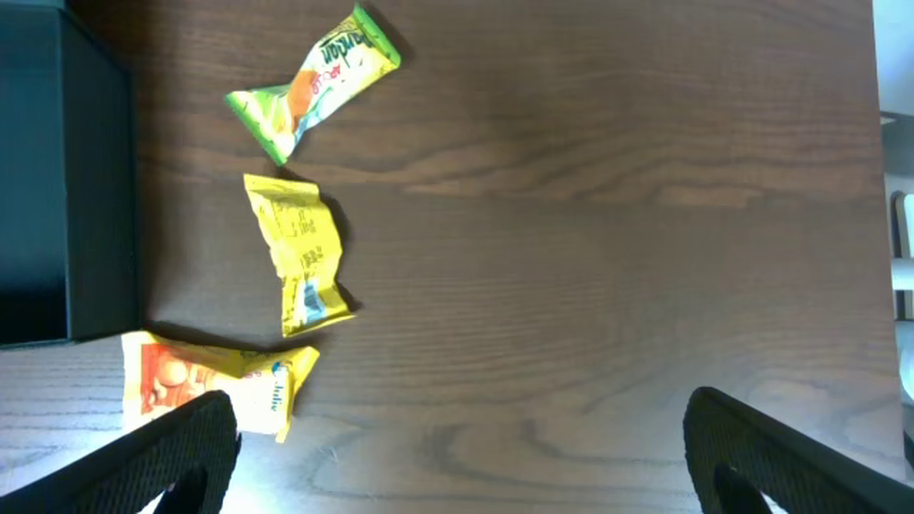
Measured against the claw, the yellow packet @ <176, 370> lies left.
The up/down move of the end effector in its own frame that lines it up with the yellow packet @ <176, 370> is 0.114 m down.
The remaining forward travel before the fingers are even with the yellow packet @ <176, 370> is 0.158 m.
